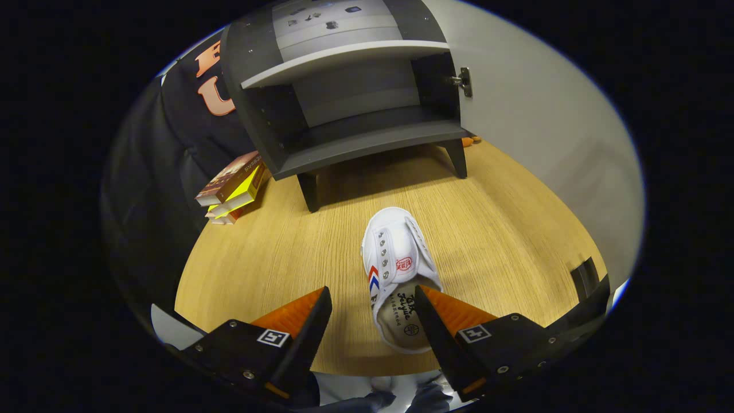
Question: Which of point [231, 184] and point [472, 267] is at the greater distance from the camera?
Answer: point [231, 184]

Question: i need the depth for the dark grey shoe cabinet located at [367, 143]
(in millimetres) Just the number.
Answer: 293

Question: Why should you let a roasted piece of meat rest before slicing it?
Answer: Resting helps the meat keep its juices instead of losing them when it is cut.

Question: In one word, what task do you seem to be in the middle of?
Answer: Tidying

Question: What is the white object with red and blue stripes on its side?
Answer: A sneaker

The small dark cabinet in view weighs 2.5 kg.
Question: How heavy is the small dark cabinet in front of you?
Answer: The small dark cabinet weighs 2.5 kg.

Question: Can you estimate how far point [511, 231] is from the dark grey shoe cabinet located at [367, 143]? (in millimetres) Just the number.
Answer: 290

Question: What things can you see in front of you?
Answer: I can see a white shoe, a small dark grey cabinet on legs, a stack of books, a wooden tabletop and my gripper's jaws.

